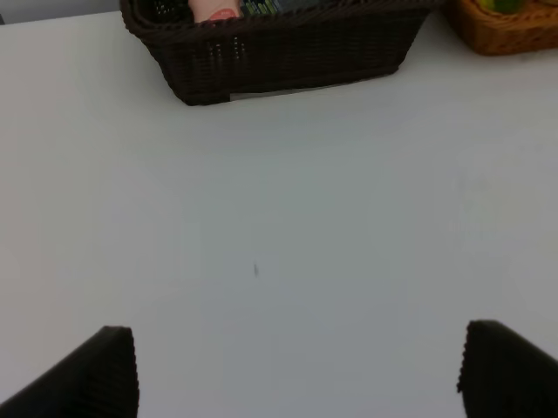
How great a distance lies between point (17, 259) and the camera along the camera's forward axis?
0.421 meters

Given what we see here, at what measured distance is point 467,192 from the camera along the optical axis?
1.530ft

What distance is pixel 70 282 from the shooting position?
0.410 metres

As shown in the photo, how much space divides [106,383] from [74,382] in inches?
0.49

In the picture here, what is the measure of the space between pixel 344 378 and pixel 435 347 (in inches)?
2.77

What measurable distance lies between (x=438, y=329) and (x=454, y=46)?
1.096 feet

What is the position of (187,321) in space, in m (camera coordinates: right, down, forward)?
(-0.071, 0.081, 0.393)

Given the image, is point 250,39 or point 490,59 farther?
point 490,59

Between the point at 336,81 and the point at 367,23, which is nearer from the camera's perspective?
the point at 367,23

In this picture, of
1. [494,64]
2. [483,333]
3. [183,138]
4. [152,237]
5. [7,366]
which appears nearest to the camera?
[483,333]

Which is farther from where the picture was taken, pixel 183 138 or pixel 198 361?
pixel 183 138

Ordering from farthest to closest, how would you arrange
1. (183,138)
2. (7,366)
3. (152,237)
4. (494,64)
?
(494,64) > (183,138) > (152,237) > (7,366)

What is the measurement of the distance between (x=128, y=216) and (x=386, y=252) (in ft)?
0.711

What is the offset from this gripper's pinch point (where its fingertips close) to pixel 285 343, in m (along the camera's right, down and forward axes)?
(-0.002, 0.065, 0.260)

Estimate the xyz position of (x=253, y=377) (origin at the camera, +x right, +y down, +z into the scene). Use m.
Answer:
(-0.021, 0.115, 0.369)

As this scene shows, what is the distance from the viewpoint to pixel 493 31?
531mm

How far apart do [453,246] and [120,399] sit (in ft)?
1.198

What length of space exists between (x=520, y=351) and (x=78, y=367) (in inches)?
3.26

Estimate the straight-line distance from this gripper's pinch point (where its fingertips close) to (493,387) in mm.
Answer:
42

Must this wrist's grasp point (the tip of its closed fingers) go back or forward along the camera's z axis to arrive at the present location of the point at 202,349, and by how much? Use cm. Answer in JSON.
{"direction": "forward", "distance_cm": 25.7}

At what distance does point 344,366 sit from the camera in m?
0.375

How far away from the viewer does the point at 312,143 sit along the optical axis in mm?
497

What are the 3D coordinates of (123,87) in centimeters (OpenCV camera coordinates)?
(-16.1, -12.6, 53.6)

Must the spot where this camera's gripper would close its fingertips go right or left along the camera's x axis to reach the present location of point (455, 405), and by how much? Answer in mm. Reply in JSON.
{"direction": "right", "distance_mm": 113}

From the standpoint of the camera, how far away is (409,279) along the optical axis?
0.415 meters

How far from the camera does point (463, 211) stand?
1.491ft

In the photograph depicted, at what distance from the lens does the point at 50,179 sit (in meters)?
0.467
